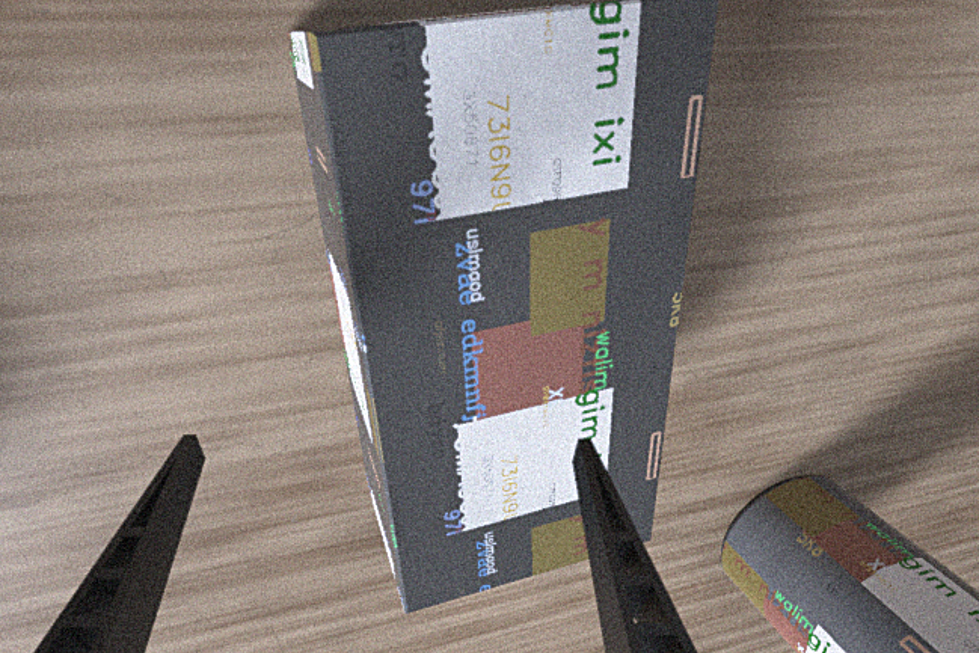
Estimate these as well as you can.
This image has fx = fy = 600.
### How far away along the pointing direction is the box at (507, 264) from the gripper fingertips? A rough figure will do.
The axial distance from the jaws to the box at (507, 264) is 4 cm.

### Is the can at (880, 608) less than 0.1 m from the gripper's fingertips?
no

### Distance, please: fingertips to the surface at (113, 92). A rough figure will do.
The Euclidean distance from the gripper fingertips to the surface at (113, 92) is 12 cm.

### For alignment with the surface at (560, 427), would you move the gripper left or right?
To bring the tool in line with the surface at (560, 427), nudge it right.

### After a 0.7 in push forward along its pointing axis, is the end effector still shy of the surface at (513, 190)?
yes

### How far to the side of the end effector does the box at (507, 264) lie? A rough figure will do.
The side offset from the fingertips to the box at (507, 264) works out to 3 cm right.

